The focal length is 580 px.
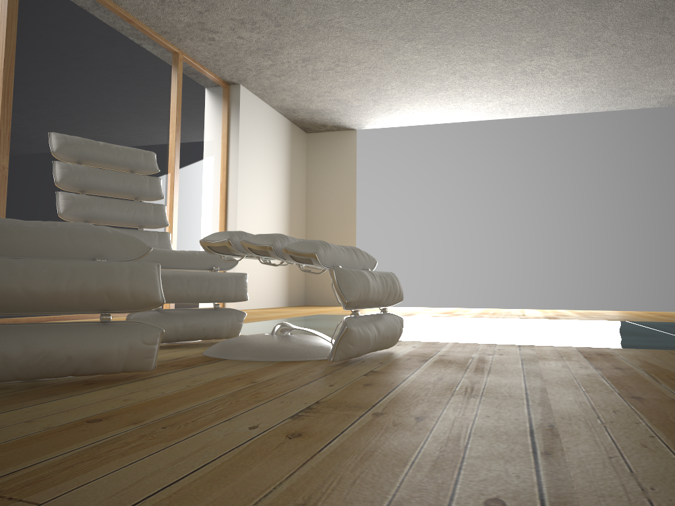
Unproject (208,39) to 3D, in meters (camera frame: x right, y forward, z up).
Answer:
(-1.16, 5.24, 1.75)

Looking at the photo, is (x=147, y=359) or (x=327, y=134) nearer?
(x=147, y=359)

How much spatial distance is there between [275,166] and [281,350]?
5517mm

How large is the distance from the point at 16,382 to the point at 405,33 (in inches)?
175

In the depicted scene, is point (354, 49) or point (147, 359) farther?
point (354, 49)

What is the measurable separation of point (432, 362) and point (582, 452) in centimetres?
105

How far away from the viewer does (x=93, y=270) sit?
56.4 inches

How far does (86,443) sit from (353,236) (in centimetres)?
719

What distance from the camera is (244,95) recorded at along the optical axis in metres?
6.47

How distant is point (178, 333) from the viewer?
2.31m

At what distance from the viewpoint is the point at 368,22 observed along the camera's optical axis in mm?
4863

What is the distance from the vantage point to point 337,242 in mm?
8093

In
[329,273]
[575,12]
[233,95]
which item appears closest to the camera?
[329,273]

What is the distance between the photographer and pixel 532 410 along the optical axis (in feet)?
3.76

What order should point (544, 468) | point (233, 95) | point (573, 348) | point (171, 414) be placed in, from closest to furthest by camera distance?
point (544, 468)
point (171, 414)
point (573, 348)
point (233, 95)

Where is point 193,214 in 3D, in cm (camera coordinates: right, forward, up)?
(-140, 568, 20)

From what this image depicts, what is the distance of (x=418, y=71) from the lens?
596 cm

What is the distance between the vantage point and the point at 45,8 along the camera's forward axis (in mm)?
3932

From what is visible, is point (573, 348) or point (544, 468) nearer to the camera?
point (544, 468)

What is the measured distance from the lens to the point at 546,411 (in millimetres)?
1136

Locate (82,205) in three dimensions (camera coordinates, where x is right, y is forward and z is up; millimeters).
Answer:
(-1180, 2699, 140)

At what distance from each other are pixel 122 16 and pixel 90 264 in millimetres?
3910

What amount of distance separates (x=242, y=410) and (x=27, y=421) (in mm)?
371
